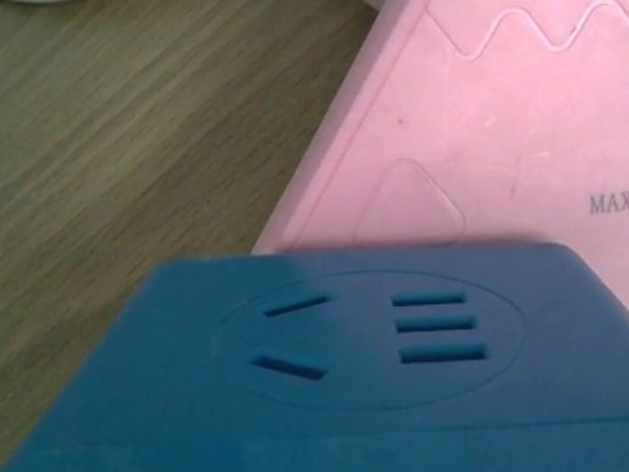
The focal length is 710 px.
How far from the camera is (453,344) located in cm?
6.9

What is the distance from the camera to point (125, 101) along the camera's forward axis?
0.162 m

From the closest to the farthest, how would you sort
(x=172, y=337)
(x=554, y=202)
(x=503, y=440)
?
(x=503, y=440)
(x=172, y=337)
(x=554, y=202)

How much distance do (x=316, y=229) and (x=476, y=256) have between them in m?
0.023

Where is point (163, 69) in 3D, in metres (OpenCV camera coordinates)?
(-0.033, -0.037, 0.161)

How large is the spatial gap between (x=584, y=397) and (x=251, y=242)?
0.343 ft

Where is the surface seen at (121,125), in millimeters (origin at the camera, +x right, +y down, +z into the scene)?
(-42, -25, 161)

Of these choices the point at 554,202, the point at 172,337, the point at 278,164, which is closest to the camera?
the point at 172,337

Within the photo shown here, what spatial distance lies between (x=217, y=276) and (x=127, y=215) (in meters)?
0.076

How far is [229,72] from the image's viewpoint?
0.522 ft

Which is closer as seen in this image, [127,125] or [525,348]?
[525,348]

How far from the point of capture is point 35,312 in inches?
6.30

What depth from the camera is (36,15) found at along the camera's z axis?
16.7cm

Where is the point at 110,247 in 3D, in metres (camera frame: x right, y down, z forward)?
(-0.044, 0.003, 0.159)

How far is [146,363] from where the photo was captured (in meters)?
0.067

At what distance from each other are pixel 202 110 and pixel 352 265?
8.2 cm

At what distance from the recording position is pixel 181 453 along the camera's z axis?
0.053 m

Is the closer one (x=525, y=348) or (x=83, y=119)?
(x=525, y=348)

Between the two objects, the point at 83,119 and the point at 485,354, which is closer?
the point at 485,354

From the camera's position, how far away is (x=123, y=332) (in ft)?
0.245

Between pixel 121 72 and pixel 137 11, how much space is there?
1.4cm

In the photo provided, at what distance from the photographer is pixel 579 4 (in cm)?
8.7

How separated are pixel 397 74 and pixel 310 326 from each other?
0.116 feet
